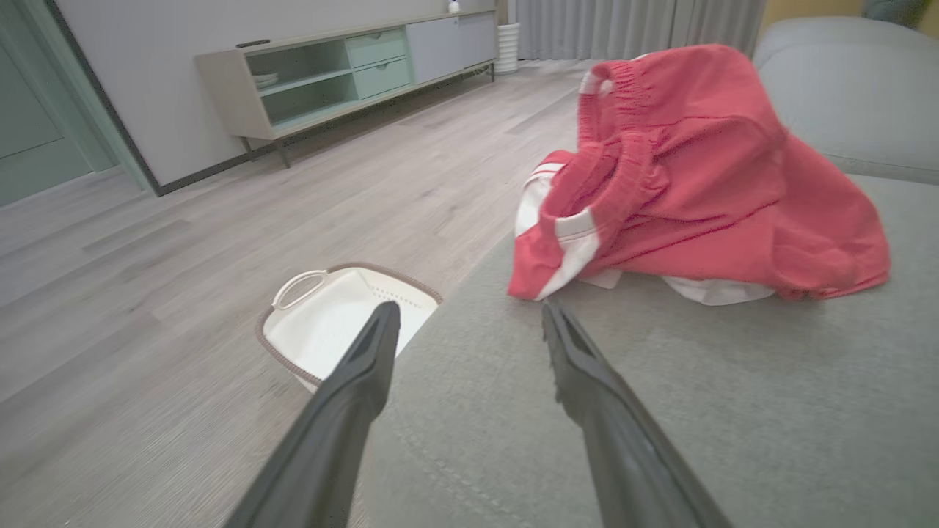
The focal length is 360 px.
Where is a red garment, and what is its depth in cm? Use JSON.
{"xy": [695, 196], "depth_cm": 20.0}
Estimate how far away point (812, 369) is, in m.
0.183
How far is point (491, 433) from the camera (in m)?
0.198
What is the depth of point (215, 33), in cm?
157.3
